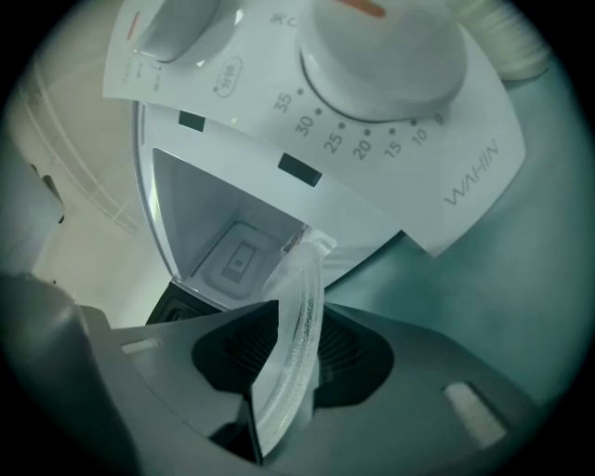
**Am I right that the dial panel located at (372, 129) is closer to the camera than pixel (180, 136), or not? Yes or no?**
Yes.

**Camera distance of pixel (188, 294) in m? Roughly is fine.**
0.24 m.

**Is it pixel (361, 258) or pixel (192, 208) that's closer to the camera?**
Pixel (361, 258) is the nearer one.

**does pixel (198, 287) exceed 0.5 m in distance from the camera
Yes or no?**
No.

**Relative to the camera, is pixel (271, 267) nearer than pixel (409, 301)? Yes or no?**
No.

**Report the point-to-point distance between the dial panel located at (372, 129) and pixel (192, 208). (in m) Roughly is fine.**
About 0.24 m apart.

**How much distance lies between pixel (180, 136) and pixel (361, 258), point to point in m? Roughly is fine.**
Estimated: 0.16 m.

